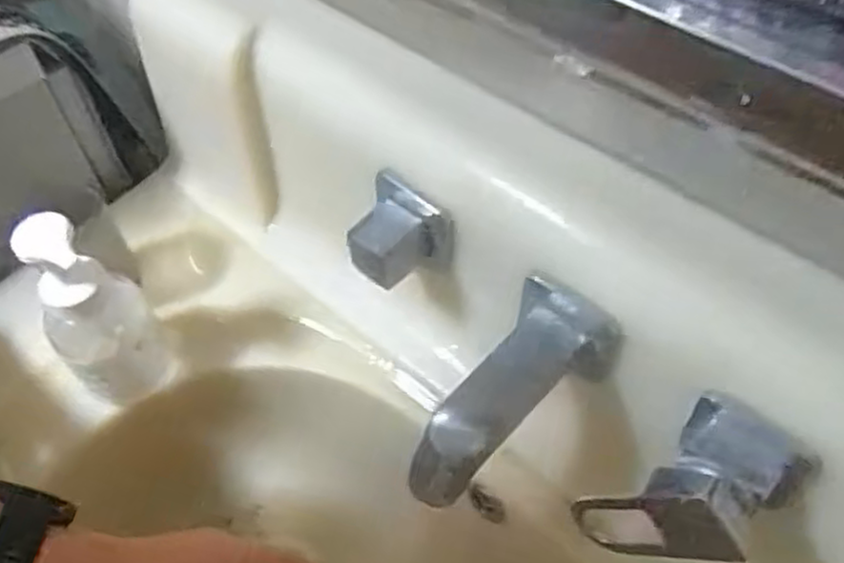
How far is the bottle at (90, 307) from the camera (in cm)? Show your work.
Opposite edges: (42, 212), (137, 400)
Real size ≈ 14.2 cm
Size in pixels = √((137 - 42)² + (400 - 212)²) = 211 px
Focal length ≈ 750 px
Depth = focal length · real size / size in pixels = 750 · 14.2 / 211 = 50.5 cm
